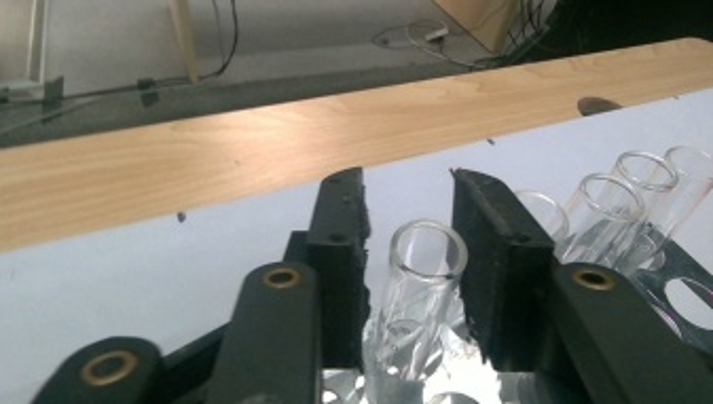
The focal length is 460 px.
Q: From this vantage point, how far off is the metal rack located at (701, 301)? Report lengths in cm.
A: Estimated at 14.3 cm.
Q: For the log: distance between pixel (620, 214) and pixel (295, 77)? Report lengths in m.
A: About 1.540 m, straight-line.
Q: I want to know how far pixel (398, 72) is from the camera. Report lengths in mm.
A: Around 1653 mm.
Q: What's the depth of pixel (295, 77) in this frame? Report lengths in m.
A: Estimated at 1.567 m.
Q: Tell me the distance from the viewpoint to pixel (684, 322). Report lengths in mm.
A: That's 137 mm.
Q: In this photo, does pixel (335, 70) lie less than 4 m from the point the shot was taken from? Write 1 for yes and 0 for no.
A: 1
